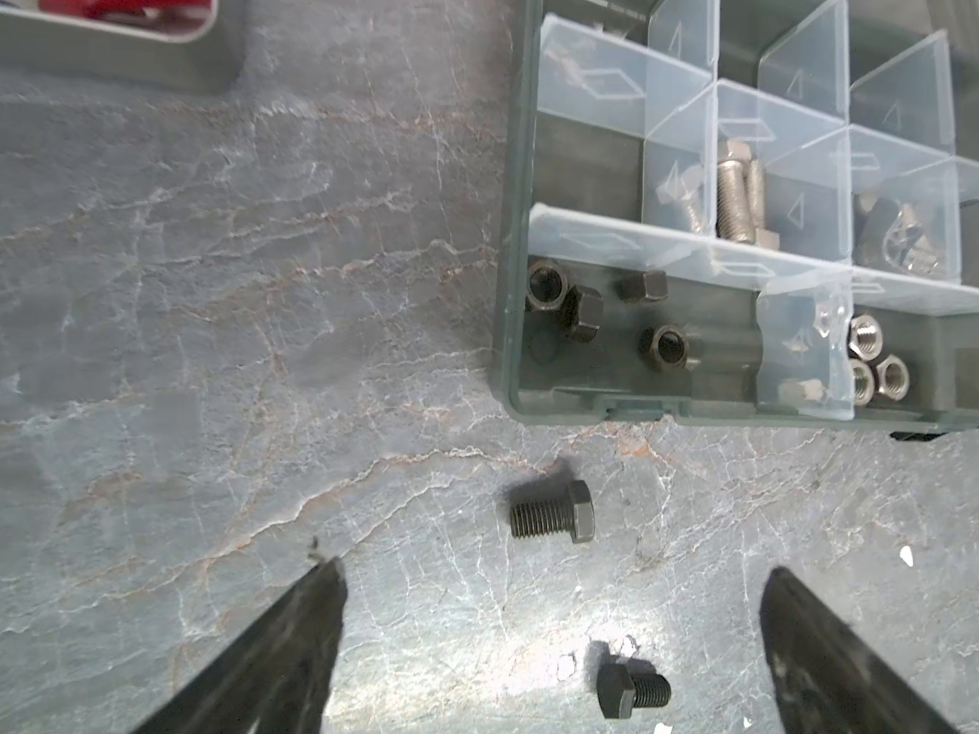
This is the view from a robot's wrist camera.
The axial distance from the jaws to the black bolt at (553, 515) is 8 cm.
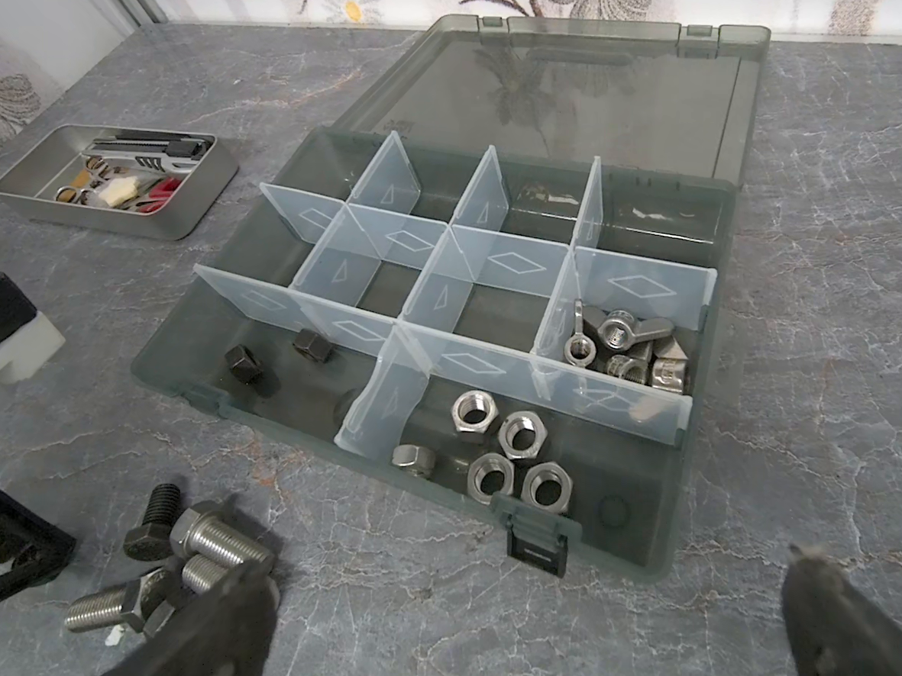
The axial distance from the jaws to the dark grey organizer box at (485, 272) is 23 cm.
